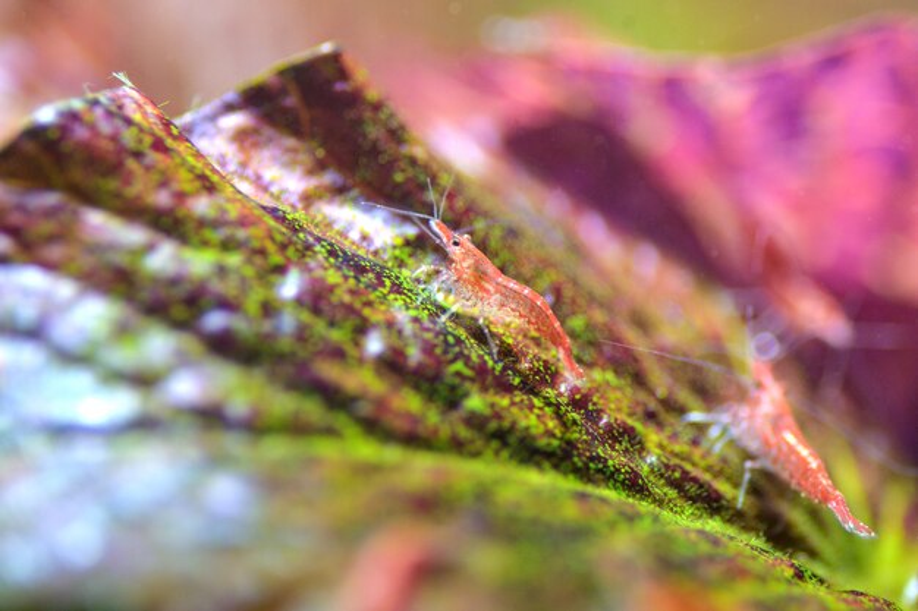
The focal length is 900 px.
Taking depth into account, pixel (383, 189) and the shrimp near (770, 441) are 4.2 cm apart.
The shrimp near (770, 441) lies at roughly 8.0 cm from the camera.
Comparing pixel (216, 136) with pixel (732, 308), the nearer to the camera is pixel (216, 136).
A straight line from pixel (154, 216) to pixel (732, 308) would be 5.9 cm long.
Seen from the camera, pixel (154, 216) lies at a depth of 4.9 cm.
